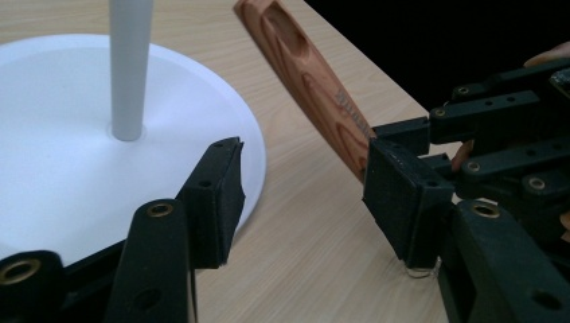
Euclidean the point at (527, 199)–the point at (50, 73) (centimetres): 29.0
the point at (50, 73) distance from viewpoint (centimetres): 20.6
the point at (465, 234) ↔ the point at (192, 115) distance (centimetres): 21.5
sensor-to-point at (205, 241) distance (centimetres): 7.9
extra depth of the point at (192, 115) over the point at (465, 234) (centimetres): 17.2
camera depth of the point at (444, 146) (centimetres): 40.4
